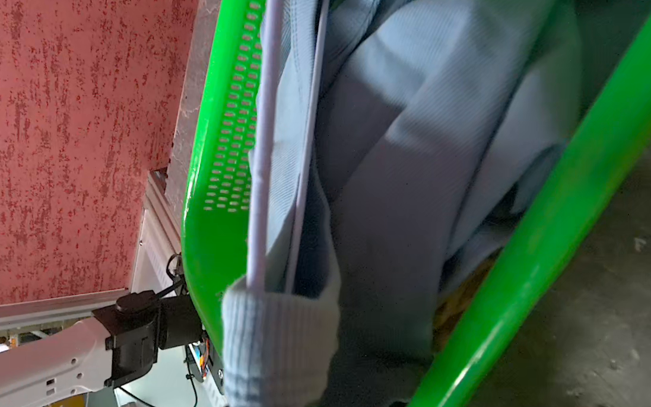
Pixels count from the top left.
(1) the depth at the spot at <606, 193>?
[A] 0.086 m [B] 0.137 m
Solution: [B]
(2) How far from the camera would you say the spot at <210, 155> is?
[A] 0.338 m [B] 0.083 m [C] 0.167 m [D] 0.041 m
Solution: [A]
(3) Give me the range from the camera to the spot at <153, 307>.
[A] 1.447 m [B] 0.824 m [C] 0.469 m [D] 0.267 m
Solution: [C]
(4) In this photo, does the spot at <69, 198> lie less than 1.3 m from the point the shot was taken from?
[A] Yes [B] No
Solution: [A]
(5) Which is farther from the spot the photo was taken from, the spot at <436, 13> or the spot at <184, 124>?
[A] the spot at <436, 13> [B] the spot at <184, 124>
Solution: [B]
